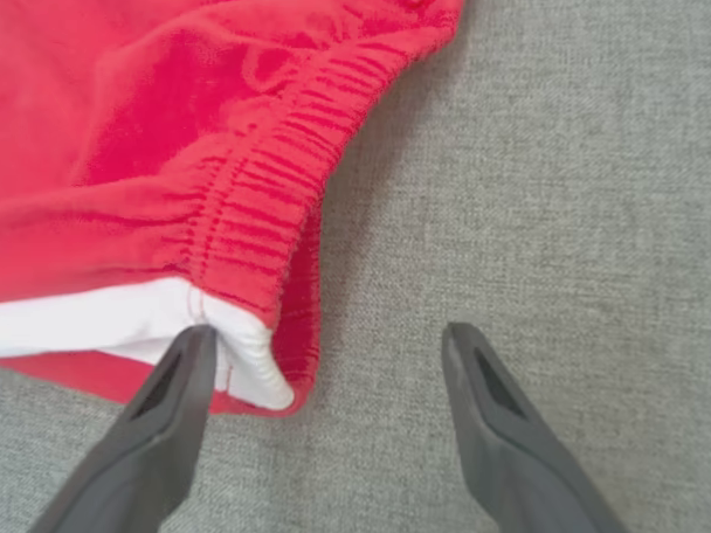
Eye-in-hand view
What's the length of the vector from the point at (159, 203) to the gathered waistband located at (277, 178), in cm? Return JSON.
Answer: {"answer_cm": 2.3}
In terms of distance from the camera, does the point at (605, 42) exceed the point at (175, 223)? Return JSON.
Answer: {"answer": true}
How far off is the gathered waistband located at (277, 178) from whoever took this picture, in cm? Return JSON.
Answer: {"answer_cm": 10.6}
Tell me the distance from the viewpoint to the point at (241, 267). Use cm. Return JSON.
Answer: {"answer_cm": 10.1}
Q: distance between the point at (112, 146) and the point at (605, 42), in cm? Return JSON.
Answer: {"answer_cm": 11.5}
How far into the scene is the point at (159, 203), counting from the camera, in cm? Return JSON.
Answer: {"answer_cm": 10.9}
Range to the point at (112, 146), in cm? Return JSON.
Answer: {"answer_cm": 13.4}
